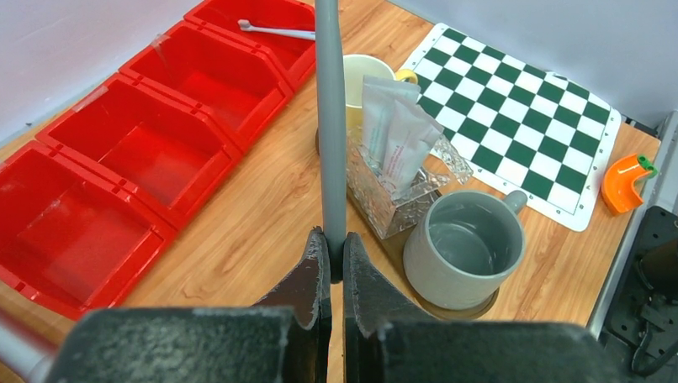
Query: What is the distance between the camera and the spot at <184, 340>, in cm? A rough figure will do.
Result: 3cm
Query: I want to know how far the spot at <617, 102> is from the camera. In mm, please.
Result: 615mm
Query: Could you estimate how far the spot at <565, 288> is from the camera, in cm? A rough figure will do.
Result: 42cm
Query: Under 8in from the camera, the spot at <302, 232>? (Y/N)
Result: N
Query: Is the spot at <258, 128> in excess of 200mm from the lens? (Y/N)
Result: Y
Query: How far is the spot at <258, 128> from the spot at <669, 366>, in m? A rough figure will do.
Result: 0.53m
